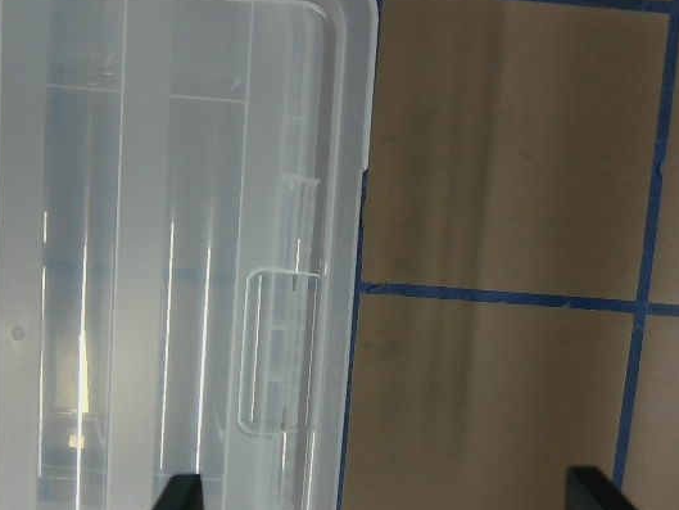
Please tell me the depth of pixel [636, 71] as seen from the camera. [millimeters] Just the number.
473
At what distance from the camera does pixel [484, 177] appear? [millimeters] Just the number.
478
Give an estimate of the distance between pixel [614, 99] and pixel [244, 346]. [millimeters] Just the number.
344
Does the camera see pixel [383, 156] from a shorter distance than pixel [244, 346]? (yes/no)
no
Give me the direct distance from pixel [606, 265] to pixel [385, 495]. [millimeters] Just the number.
264
